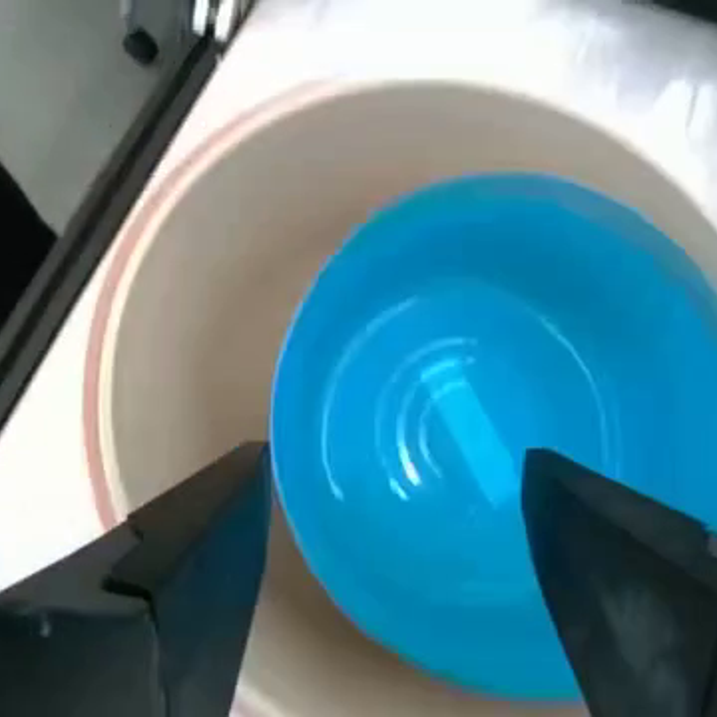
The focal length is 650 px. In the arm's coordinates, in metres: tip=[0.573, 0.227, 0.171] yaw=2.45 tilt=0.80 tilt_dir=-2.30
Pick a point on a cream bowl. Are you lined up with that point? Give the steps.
Cream bowl: pixel (218, 299)
Spot straight below the gripper: (353, 570)
Gap right in the image ≈ -0.042 m
Gap up in the image ≈ 0.063 m
Image right, in the arm's axes = (cos(yaw), sin(yaw)) = (cos(2.45), sin(2.45)) = (-0.770, 0.638)
Image up, in the arm's axes = (-sin(yaw), cos(yaw)) = (-0.638, -0.770)
Move = gap right × image right + gap up × image up = -0.042 × (-0.770, 0.638) + 0.063 × (-0.638, -0.770) = (-0.008, -0.075) m
New position = tip + move = (0.573, 0.227) + (-0.008, -0.075) = (0.565, 0.152) m
Length of the move = √((-0.008)² + (-0.075)²) = 0.075 m
Lined up (within 0.02 m)? 0.075 ≥ 0.02, so no
